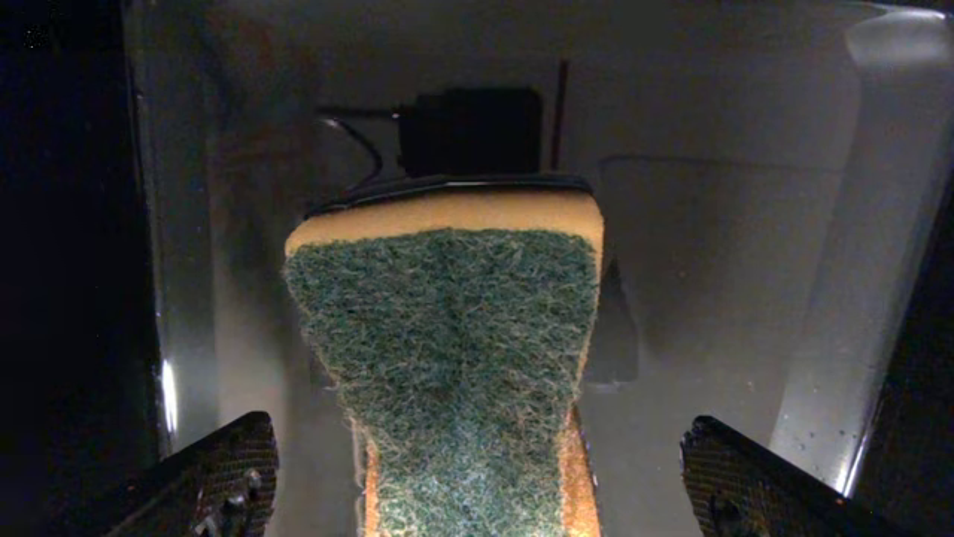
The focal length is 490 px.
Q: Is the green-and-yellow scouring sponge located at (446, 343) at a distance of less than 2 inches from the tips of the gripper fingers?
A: Yes.
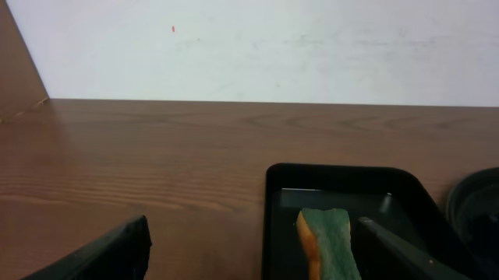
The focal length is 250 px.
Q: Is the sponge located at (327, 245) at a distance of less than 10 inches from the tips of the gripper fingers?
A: Yes.
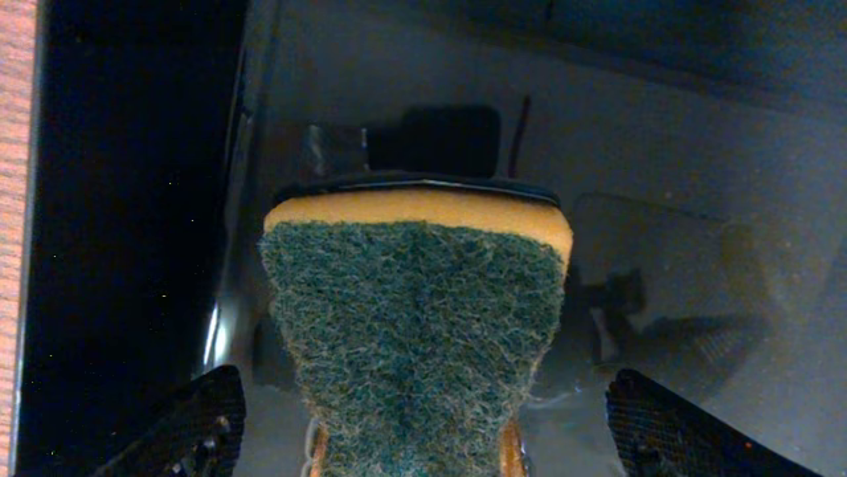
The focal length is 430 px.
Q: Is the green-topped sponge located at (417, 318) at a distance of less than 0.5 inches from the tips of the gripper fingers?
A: No.
